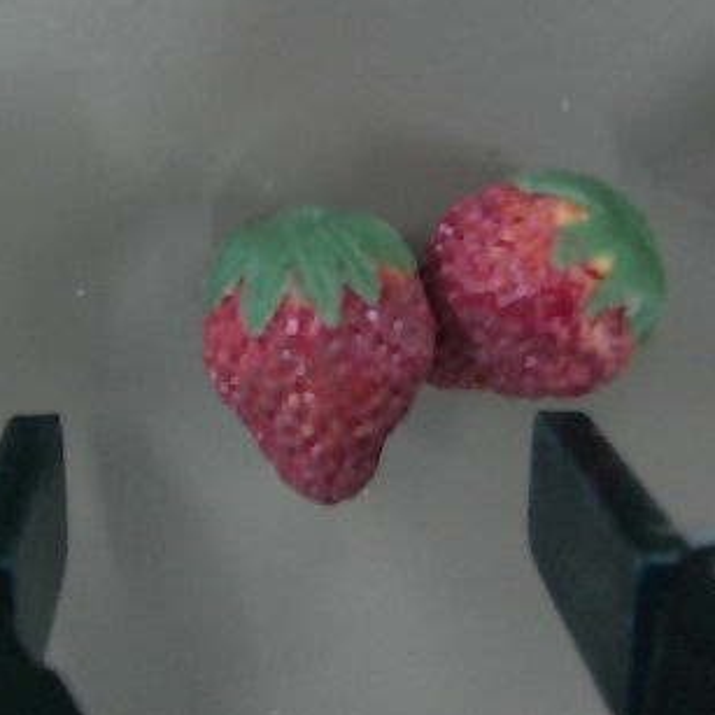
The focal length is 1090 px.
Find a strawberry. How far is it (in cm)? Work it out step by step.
Location: (320, 331)
Endpoints: (259, 441), (370, 218)
Size in pixels = √((370 − 259)² + (441 − 218)²) = 249 px
Actual size ≈ 3.4 cm
Depth = focal length × actual size / size in pixels = 1090 × 3.4 / 249 = 14.9 cm
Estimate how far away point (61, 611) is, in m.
0.182
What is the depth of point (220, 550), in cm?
18.2
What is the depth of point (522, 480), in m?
0.186
